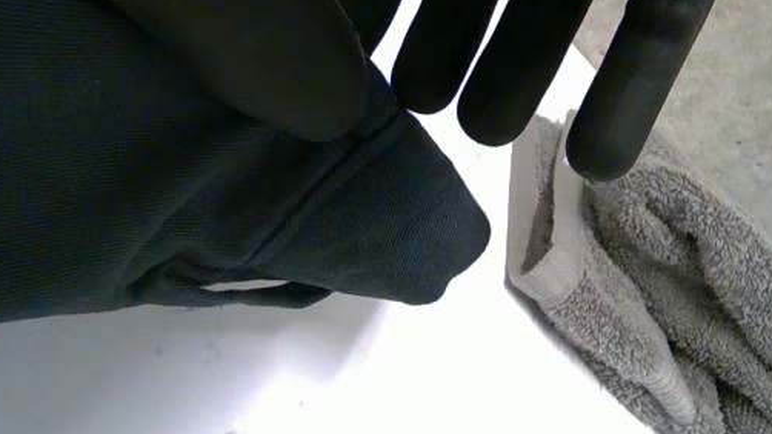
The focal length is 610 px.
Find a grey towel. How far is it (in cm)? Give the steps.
Pixel: (648, 273)
Edges: (597, 373), (748, 222)
Size in the image = √((748 - 597)² + (373 - 222)²) = 214 px
True size ≈ 9.8 cm
Distance from the camera = focal length × true size / size in the image = 610 × 9.8 / 214 = 27.9 cm
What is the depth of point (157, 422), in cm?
13.6
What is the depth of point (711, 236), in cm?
27.4
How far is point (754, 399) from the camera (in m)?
0.279
